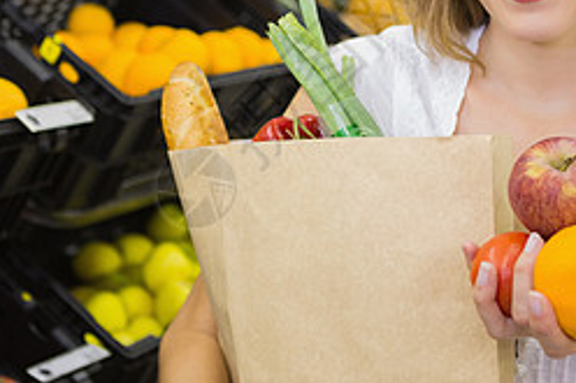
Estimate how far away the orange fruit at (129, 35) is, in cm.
221.3
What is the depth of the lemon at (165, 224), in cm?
241.4
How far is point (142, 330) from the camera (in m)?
2.107
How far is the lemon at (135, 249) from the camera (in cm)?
231.4
